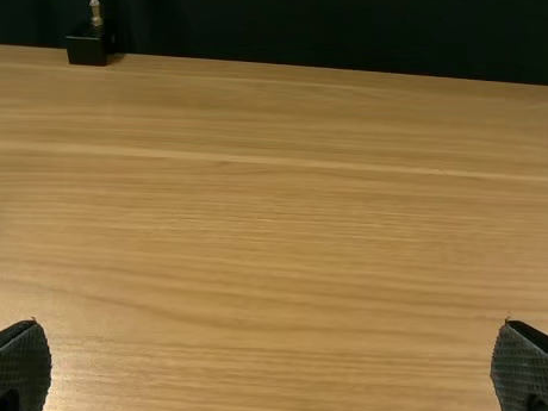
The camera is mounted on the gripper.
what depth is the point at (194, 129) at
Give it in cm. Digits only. 45.2
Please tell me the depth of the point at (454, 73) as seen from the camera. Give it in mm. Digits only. 684
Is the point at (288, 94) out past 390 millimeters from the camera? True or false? true
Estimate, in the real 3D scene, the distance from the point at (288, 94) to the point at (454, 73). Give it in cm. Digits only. 30.6
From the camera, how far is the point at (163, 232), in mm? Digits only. 334
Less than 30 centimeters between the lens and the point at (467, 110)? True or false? false
